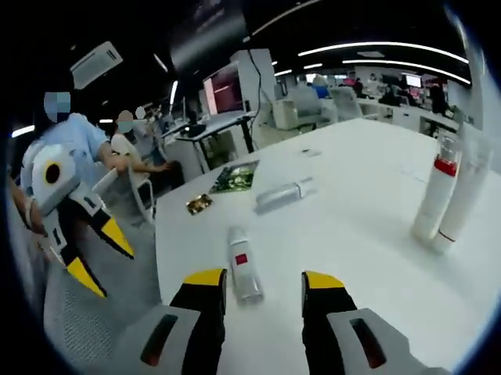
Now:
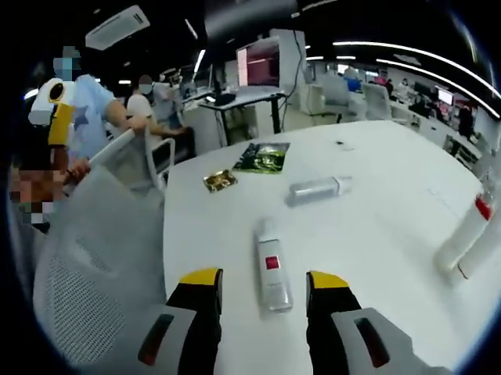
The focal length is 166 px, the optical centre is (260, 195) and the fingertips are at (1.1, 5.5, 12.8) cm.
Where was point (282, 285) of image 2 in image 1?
[251, 276]
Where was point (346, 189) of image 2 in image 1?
[309, 190]
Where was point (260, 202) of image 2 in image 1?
[233, 216]
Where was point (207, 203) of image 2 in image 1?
[190, 224]
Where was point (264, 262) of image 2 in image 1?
[234, 260]
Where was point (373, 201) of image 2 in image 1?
[338, 195]
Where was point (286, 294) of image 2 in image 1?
[255, 283]
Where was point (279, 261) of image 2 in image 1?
[248, 257]
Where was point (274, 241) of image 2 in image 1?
[243, 242]
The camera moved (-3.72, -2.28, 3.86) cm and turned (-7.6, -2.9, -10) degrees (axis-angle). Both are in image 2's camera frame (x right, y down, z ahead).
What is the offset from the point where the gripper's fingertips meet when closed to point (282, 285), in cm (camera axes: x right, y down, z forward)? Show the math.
In image 1: (251, 276)
Lens distortion: too large to triangulate
Depth: about 14.5 cm
Right of the camera: about 2.1 cm
Down from the camera: about 8.8 cm
From the fingertips = (right, down, depth) - fingertips = (2.1, 8.8, 14.5) - (1.1, 5.5, 12.8) = (1.0, 3.3, 1.7) cm
Between the fingers? no
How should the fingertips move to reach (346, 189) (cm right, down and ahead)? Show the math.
In image 1: (309, 190)
Lens distortion: too large to triangulate
Depth: about 27.2 cm
Right of the camera: about 15.5 cm
Down from the camera: about -1.2 cm
From the fingertips = (right, down, depth) - fingertips = (15.5, -1.2, 27.2) - (1.1, 5.5, 12.8) = (14.4, -6.7, 14.4) cm
Between the fingers? no
